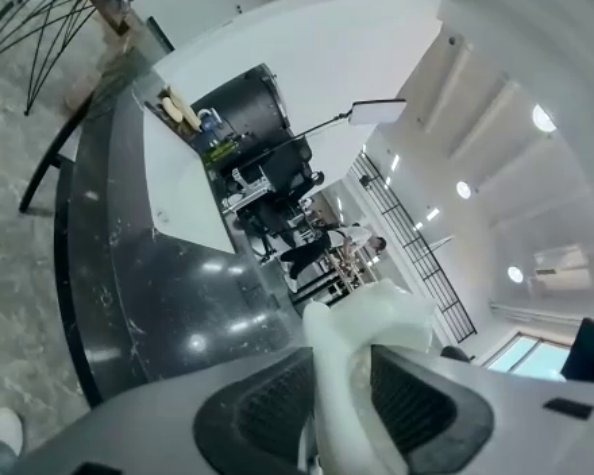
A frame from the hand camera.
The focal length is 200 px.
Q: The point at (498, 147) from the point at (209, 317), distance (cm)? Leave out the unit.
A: 665.0
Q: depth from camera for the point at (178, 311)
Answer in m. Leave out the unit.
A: 0.293
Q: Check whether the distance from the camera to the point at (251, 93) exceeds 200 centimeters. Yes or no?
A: no
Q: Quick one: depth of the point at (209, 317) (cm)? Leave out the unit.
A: 34.8
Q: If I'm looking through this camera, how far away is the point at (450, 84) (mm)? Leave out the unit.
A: 3751
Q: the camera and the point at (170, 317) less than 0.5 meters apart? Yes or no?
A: yes
